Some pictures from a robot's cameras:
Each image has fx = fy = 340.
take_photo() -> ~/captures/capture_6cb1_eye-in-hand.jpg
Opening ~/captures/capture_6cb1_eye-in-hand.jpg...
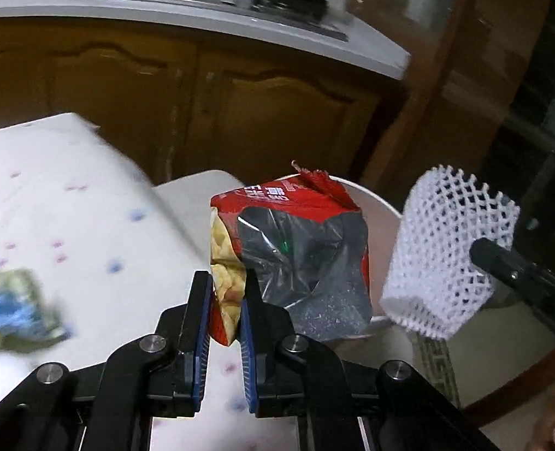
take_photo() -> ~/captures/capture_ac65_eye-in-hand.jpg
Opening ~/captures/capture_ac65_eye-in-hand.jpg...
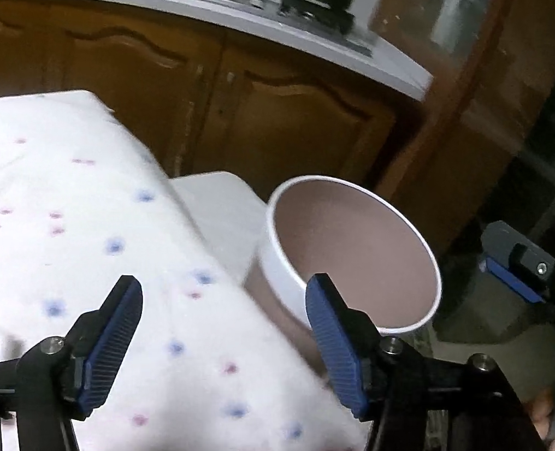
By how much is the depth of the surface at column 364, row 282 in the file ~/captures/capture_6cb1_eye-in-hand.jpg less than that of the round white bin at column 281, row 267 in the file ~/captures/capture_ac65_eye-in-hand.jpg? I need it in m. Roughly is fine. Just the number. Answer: 0.15
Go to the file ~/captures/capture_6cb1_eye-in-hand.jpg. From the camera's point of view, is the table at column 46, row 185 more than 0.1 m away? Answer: yes
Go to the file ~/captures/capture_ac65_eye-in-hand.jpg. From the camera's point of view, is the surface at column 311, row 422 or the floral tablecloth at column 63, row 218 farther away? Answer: floral tablecloth at column 63, row 218
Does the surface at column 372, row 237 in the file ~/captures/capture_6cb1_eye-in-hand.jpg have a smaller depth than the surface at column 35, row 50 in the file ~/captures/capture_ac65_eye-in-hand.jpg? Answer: yes
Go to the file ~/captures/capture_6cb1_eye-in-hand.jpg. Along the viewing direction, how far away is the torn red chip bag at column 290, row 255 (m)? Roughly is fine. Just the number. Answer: 0.12
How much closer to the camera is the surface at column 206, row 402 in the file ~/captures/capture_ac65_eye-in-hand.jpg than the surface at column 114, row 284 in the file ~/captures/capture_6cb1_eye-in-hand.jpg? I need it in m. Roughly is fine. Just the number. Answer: 0.06
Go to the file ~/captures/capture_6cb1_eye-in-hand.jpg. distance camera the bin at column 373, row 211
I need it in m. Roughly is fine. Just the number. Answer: 0.43
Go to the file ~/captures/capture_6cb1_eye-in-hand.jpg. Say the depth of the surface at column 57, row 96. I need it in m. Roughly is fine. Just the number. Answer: 0.69
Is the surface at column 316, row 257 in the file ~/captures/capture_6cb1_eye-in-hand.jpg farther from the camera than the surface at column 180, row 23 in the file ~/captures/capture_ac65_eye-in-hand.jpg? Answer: no
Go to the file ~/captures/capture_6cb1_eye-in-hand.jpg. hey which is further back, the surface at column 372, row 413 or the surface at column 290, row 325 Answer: surface at column 290, row 325
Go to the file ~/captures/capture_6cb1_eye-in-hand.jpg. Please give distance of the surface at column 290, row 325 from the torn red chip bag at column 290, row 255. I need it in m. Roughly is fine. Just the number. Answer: 0.04
